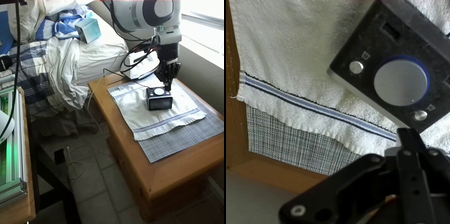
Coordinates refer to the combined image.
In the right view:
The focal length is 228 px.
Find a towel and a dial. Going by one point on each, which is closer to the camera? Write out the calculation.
Towel: pixel (298, 56), depth: about 24.2 cm
Dial: pixel (401, 82), depth: about 16.6 cm
Depths: 16.6 < 24.2
Closer to the camera: dial
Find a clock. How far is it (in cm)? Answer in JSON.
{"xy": [405, 65], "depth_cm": 15.8}
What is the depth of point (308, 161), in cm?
35.1
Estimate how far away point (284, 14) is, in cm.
21.7
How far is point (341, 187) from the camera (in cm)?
9.7
